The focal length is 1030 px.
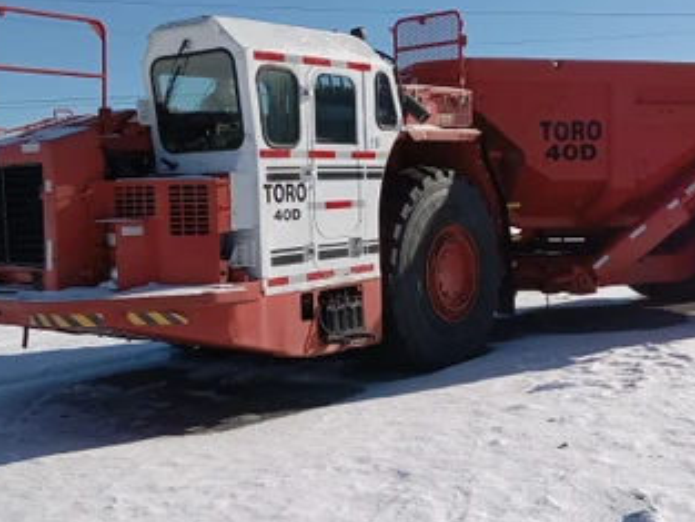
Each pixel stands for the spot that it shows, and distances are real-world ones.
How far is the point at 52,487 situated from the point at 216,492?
0.91 meters

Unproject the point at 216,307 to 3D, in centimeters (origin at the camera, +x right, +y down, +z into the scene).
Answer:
(-83, 30, 661)

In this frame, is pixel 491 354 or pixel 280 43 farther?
pixel 491 354

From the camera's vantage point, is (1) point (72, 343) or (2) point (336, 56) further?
(1) point (72, 343)

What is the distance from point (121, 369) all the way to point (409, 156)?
3135mm

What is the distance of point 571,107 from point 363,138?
2.72 m

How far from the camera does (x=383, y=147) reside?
7.88 metres

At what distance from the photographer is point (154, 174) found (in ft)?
24.1

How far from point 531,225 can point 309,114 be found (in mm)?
3437

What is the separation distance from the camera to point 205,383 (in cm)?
844

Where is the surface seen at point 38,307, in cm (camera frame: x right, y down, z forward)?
(-188, 28, 638)

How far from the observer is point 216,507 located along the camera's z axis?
194 inches

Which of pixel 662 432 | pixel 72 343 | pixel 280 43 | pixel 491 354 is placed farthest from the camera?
pixel 72 343

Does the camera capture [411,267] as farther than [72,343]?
No

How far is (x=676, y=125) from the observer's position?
9.84 metres

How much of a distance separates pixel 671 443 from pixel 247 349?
2.79 meters

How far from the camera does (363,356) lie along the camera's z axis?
9038 millimetres

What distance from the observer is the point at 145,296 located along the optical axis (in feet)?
20.7

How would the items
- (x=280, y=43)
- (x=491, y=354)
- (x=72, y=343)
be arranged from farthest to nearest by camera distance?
1. (x=72, y=343)
2. (x=491, y=354)
3. (x=280, y=43)

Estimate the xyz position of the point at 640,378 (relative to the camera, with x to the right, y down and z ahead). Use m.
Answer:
(2.06, 0.83, 7.18)

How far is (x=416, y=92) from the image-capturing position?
8434mm

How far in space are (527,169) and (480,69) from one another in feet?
3.40

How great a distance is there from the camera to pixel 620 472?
16.5ft
